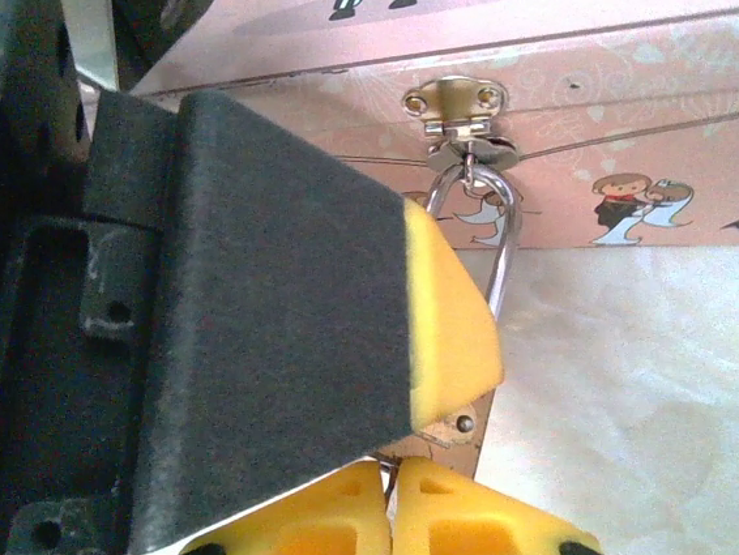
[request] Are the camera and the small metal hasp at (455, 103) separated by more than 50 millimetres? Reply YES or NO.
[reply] YES
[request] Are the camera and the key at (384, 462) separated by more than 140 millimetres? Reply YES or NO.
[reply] NO
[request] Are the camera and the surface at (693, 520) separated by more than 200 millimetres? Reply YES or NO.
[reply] NO
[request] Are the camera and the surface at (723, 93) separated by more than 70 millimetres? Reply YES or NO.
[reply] YES
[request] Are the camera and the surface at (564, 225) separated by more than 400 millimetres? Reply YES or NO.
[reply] NO
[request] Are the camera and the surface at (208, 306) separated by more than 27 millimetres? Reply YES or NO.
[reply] YES
